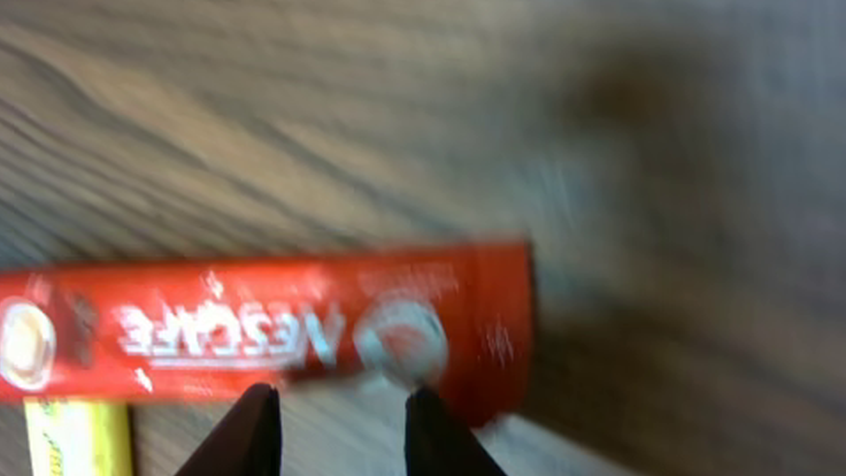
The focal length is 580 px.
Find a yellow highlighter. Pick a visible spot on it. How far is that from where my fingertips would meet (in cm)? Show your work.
Where the fingertips would meet: at (347, 414), depth ≈ 9.5 cm
Yellow highlighter: at (76, 429), depth ≈ 13.2 cm
Ahead = object depth - fingertip depth = 13.2 - 9.5 = 3.7 cm
Right of the fingertips ≈ -6.3 cm
Down from the fingertips ≈ 1.7 cm
Distance = √(ahead² + right² + down²) = √(3.7² + (-6.3)² + 1.7²) = 7.5 cm
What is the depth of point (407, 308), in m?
0.097
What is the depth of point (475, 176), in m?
0.100
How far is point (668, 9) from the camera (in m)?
0.085
